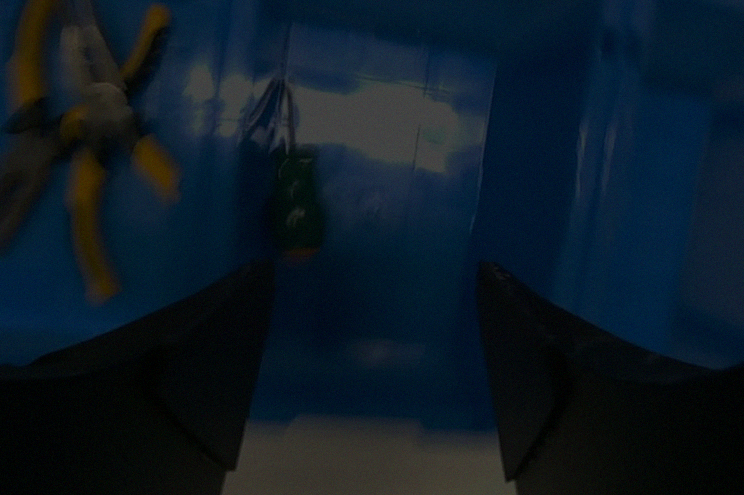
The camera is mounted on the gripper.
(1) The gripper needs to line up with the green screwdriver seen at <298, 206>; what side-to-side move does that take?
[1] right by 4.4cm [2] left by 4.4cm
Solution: [2] left by 4.4cm
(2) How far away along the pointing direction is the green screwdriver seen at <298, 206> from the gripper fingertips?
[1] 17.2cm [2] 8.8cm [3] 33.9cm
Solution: [2] 8.8cm
